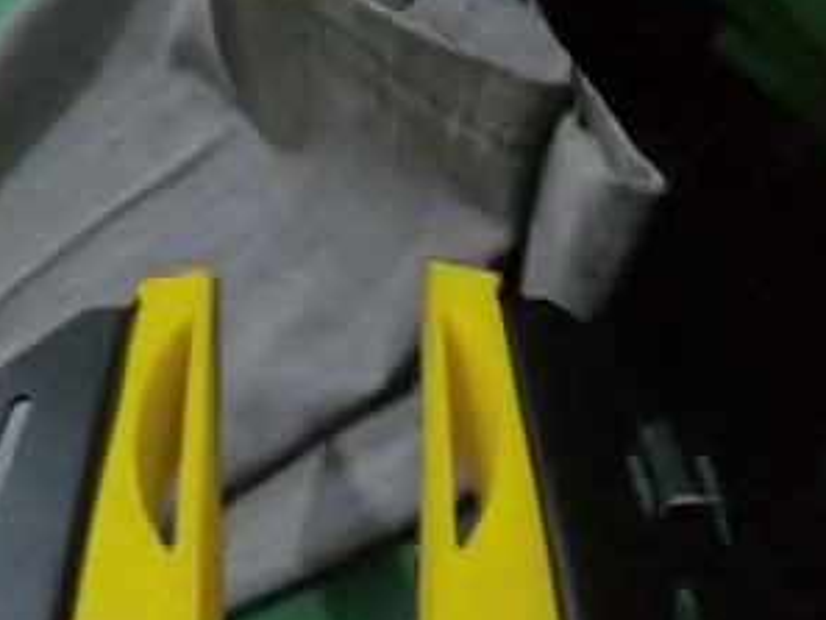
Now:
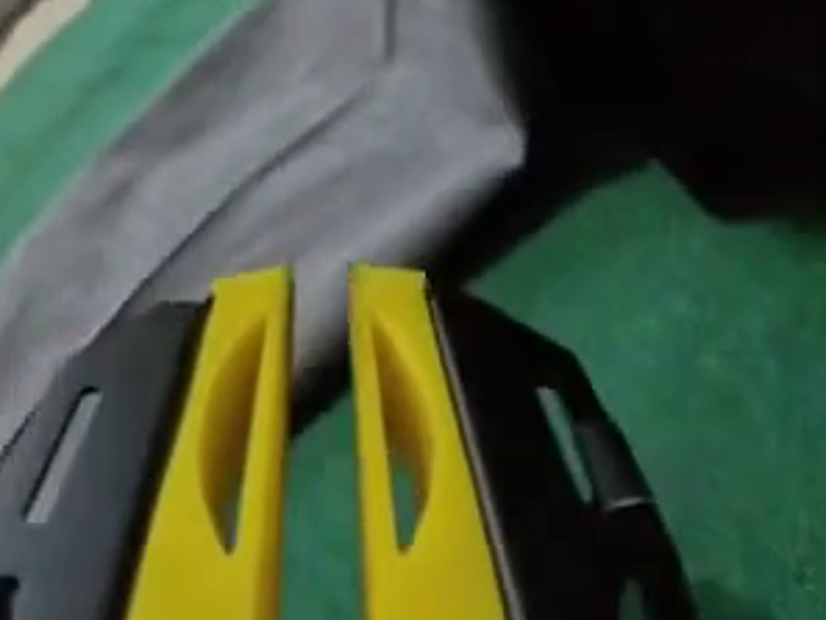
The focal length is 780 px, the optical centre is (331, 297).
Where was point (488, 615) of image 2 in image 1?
moved
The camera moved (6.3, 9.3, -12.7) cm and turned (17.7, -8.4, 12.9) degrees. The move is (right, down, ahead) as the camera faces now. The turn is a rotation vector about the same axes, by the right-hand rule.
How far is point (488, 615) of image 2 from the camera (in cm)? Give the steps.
Same point in image 1: it moved, so can't triangulate
Estimated depth ≈ 7.0 cm
